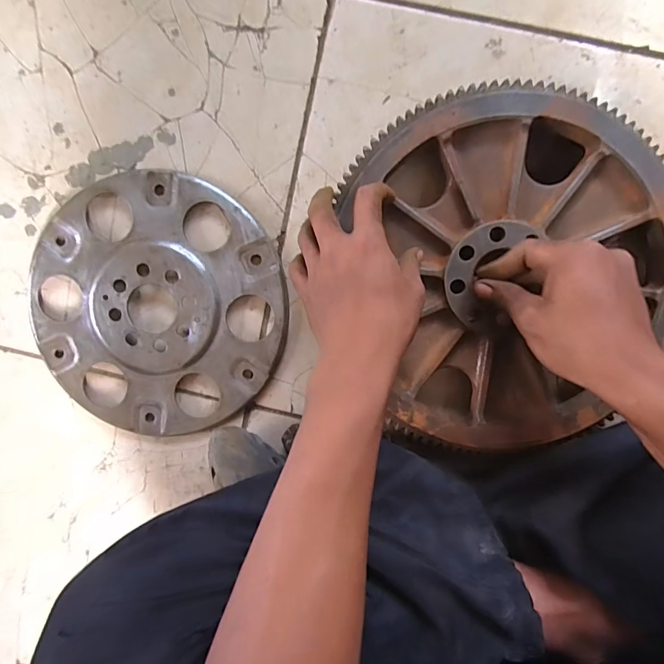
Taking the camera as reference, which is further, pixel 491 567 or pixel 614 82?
pixel 614 82

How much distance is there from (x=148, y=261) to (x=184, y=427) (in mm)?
177

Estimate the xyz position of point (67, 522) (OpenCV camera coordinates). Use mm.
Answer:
(-306, 220, 480)

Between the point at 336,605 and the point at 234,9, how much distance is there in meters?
0.48

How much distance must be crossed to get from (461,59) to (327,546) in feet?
1.37

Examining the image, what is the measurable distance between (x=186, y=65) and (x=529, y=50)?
316 millimetres

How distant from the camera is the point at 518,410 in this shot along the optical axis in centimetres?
38.2

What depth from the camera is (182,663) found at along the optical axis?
9.89 inches

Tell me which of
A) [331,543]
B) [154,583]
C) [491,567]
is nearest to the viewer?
[331,543]

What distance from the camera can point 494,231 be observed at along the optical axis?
0.36 metres

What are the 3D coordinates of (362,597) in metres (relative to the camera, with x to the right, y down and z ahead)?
(0.018, 0.159, 0.249)

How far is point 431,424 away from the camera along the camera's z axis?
0.38 meters

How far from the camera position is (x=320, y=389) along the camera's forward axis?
0.27 m

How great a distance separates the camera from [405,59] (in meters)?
0.38

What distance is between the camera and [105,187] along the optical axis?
40.4 cm

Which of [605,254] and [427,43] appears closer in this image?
[605,254]

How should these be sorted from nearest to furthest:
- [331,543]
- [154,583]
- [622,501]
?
[331,543] < [154,583] < [622,501]

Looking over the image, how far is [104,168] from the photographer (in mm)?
411

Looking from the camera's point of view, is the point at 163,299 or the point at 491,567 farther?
the point at 163,299

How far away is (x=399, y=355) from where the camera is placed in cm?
28.1

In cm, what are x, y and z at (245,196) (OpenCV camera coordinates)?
(-8.5, -13.2, 40.6)

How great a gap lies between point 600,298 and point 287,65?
0.34 meters

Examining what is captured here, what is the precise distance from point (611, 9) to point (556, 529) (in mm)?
445
